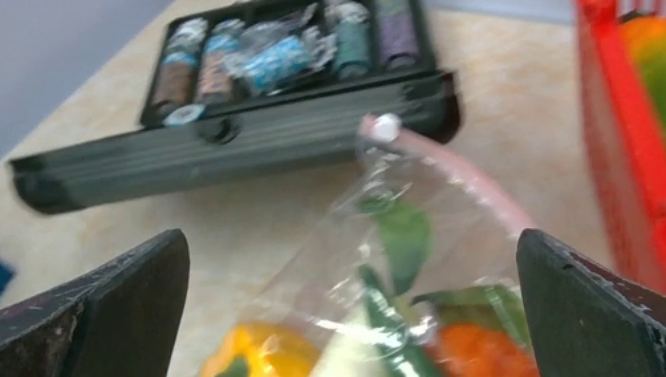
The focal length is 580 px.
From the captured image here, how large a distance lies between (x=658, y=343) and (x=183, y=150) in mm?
361

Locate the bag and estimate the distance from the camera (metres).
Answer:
[389,343], 0.345 metres

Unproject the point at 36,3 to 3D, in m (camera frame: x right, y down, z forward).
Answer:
(-0.402, -0.252, 0.788)

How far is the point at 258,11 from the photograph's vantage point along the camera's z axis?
73.2cm

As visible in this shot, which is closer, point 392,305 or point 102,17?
point 392,305

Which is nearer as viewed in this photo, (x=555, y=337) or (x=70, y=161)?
(x=555, y=337)

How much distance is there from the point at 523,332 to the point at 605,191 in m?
0.132

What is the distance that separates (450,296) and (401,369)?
60mm

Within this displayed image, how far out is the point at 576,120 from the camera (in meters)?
0.557

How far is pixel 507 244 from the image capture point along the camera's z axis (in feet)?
1.177

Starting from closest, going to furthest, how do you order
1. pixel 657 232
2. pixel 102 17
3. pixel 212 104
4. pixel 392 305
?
pixel 657 232 < pixel 392 305 < pixel 212 104 < pixel 102 17

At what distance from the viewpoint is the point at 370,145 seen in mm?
377

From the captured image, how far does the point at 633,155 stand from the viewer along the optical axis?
0.236m

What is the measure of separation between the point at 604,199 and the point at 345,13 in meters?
0.381

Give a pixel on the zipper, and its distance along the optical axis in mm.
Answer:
(478, 185), 363 mm

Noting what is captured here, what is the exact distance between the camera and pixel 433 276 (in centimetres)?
39.2

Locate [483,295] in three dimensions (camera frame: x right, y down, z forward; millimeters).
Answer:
(97, 68, 365)

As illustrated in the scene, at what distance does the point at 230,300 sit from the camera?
0.526 m

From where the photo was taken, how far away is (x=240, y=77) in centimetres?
63.2
